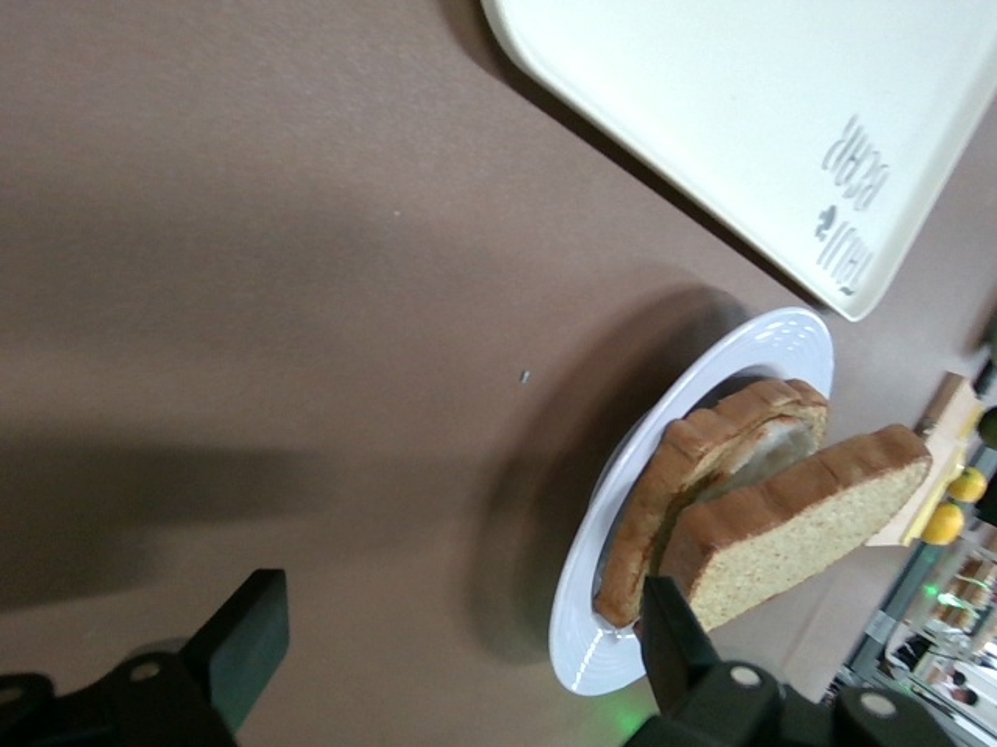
Operator: The plate at pixel (784, 343) — how far ahead of the fingertips along the approach axis, in centimeters? Round it. Write numbers in words.
Robot: twelve centimetres
Operator: How far forward, along the gripper's axis, is the slice at pixel (745, 545) from the tips of the jaws, in centimeters? Round it. Write numbers in words.
Robot: seven centimetres
Operator: Which direction along the image's vertical axis must the gripper shift to point at the plate at pixel (784, 343)?
Robot: up
Operator: what's the side-to-side gap from the fingers to the plate at pixel (784, 343)
Answer in centimeters. Round it. Write numbers in words.
Robot: right: fourteen centimetres
Operator: For the slice at pixel (745, 545), what's the left/right correction for the gripper, in centimeters? Round it. Write numbers in words.
Robot: right: ten centimetres
